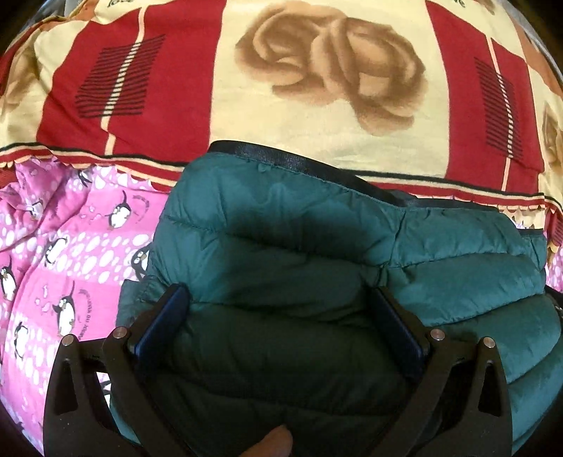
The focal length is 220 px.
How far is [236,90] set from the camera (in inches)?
7.28

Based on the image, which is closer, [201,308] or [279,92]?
[201,308]

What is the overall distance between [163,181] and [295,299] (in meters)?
0.192

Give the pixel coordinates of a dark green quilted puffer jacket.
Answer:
(299,246)

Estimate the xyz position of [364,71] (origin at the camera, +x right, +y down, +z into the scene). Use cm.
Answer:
(8.6, -16.1, 16.3)

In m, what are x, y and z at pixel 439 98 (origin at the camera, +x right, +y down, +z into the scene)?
(0.179, -0.148, 0.158)

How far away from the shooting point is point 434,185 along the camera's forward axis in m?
0.199

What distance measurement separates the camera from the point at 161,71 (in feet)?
0.576

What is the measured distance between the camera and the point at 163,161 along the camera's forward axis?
0.673 ft

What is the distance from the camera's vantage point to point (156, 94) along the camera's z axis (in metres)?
0.181

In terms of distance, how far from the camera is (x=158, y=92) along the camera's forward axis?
0.595 ft

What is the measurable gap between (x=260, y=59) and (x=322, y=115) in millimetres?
90

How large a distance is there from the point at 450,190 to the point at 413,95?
120mm

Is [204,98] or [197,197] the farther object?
[204,98]

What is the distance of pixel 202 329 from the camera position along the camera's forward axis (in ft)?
0.319

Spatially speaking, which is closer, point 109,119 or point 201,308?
point 201,308

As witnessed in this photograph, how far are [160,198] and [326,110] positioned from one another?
0.203 m

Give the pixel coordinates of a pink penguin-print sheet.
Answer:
[70, 246]

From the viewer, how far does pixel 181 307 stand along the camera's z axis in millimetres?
98
